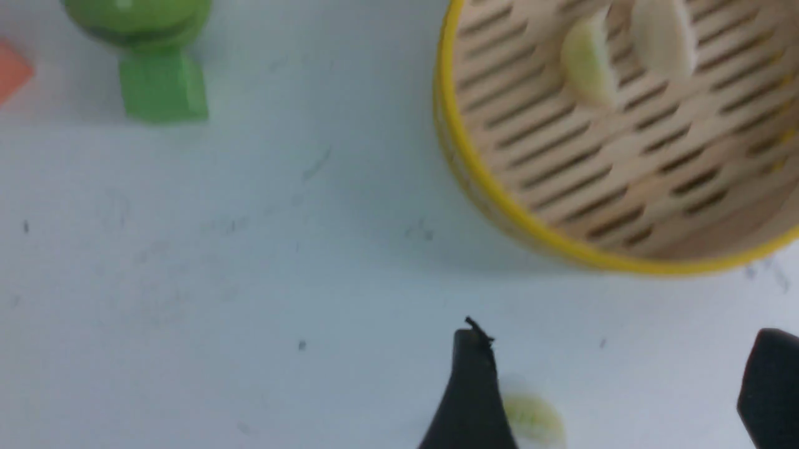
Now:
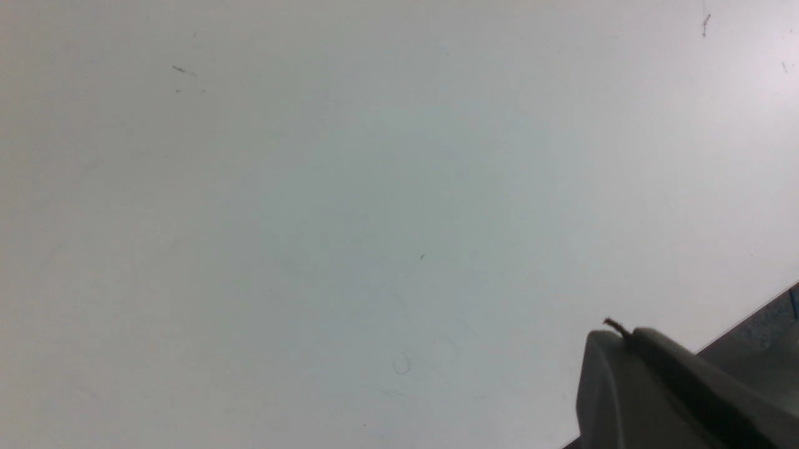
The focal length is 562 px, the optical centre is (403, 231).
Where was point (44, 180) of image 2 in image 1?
out of view
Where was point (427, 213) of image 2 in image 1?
out of view
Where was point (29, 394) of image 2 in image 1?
out of view
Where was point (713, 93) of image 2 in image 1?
out of view
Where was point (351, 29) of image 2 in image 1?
[413, 414]
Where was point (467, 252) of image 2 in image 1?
out of view
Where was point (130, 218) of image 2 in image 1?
out of view
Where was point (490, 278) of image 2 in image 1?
out of view
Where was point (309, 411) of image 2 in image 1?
out of view
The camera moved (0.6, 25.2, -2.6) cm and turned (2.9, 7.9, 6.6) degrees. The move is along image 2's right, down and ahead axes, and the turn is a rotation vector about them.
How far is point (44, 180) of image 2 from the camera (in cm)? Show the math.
Same point in image 1: out of view, so can't triangulate
Depth by eye ≈ 31.1 cm
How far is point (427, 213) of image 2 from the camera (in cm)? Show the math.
Same point in image 1: out of view, so can't triangulate
Depth by eye ≈ 34.6 cm
